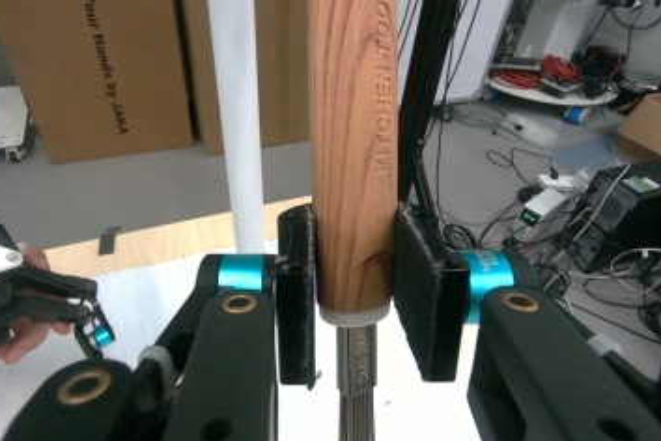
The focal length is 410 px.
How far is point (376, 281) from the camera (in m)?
0.103
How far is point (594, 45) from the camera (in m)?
2.633
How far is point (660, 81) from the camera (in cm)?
241.8
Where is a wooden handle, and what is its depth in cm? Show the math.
Position in the image: (351, 25)
Edge pixels: (314, 156), (394, 156)
Size in pixels = 394 - 314 = 80 px
True size ~ 1.9 cm
Depth = focal length * true size / size in pixels = 410 * 1.9 / 80 = 9.7 cm
